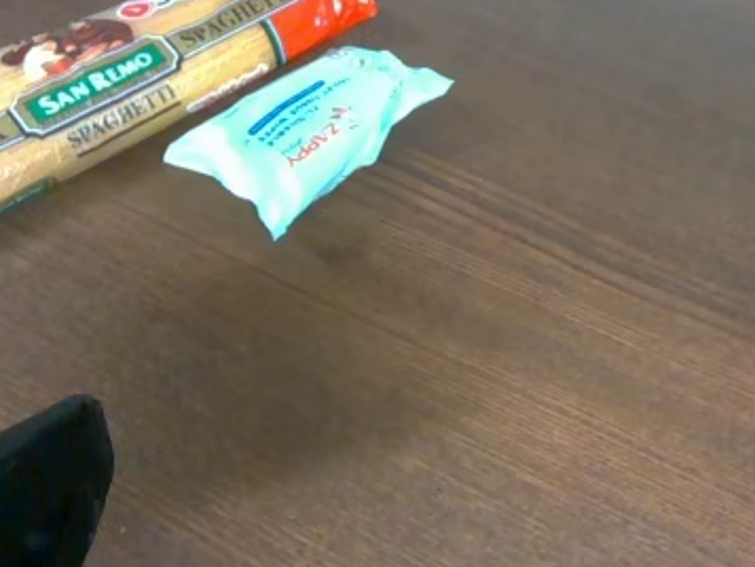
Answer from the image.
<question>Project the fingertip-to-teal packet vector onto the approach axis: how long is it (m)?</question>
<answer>0.233 metres.</answer>
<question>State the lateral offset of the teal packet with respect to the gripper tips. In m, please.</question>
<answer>Left 0.068 metres.</answer>
